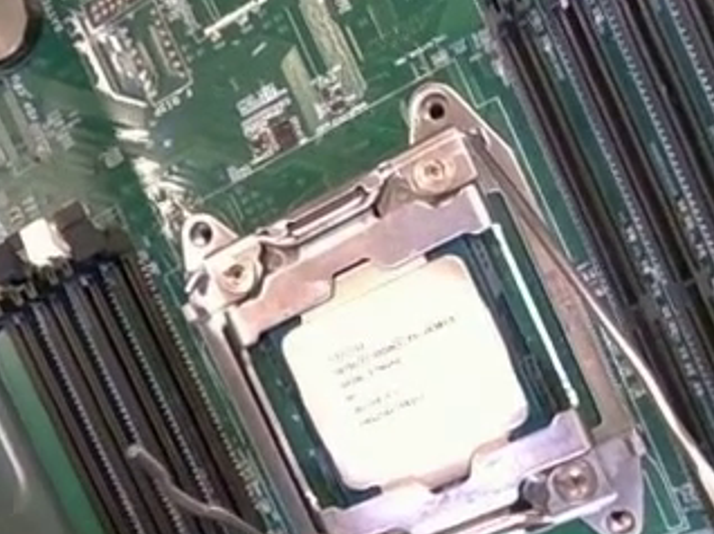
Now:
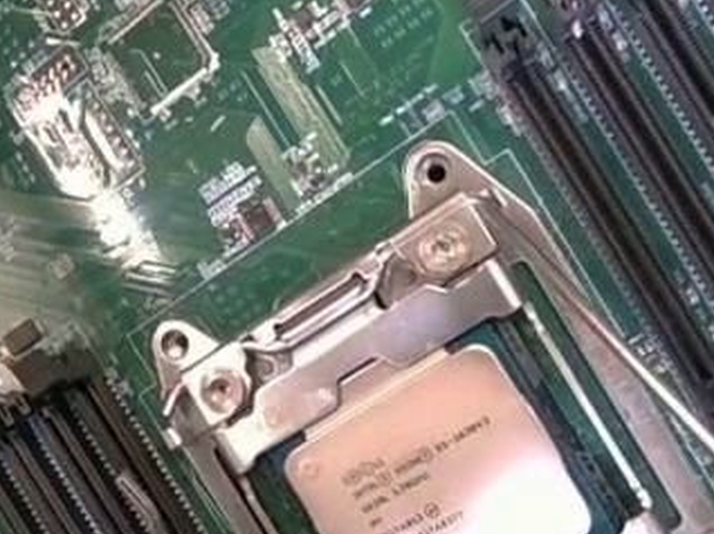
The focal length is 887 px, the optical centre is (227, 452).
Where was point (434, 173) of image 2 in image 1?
[434, 110]
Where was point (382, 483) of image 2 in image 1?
[361, 364]
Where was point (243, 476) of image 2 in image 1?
[245, 350]
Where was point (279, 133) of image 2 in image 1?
[310, 63]
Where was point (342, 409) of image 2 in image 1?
[334, 300]
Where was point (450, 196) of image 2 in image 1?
[444, 129]
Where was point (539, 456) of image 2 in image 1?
[492, 354]
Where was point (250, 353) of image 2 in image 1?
[264, 246]
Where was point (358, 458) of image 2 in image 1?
[343, 342]
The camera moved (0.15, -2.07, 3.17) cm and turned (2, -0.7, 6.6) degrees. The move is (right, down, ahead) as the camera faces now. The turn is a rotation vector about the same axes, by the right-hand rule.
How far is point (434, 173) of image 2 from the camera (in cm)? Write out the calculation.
Same point in image 1: (434, 110)
Lens distortion: small
Without the rotation = (434, 110) rotated by (-2, 0.7, -6.6) degrees = (404, 122)
Shift in y = 122 − 173 = -51 px
Pixels from centre = 122 − 452 = -330 px
Depth = (focal length × move down − pixels from centre × move ahead) ÷ shift = (887 × (-2.07) − (-330) × 3.17) ÷ (-51) = (-1836.09 − (-1046.1)) ÷ (-51) = -789.99 ÷ (-51) = 15.5 cm
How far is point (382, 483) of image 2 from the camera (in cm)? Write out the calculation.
Same point in image 1: (361, 364)
Lens distortion: small
Without the rotation = (361, 364) rotated by (-2, 0.7, -6.6) degrees = (362, 380)
Shift in y = 380 − 483 = -103 px
Pixels from centre = 380 − 452 = -72 px
Depth = (focal length × move down − pixels from centre × move ahead) ÷ shift = (887 × (-2.07) − (-72) × 3.17) ÷ (-103) = (-1836.09 − (-228.24)) ÷ (-103) = -1607.85 ÷ (-103) = 15.6 cm
